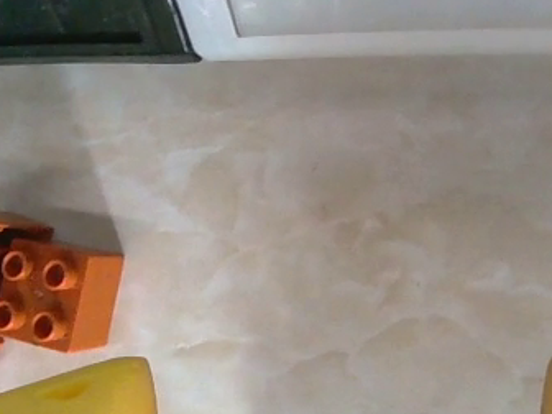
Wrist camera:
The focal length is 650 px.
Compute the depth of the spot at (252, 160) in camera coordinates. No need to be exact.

0.22m.

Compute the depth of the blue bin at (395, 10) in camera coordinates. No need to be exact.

0.17m.

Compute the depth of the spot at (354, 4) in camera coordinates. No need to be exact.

0.17m.

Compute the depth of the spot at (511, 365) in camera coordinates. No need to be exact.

0.18m.

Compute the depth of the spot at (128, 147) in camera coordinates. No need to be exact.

0.24m.

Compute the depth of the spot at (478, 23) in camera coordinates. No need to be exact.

0.16m.

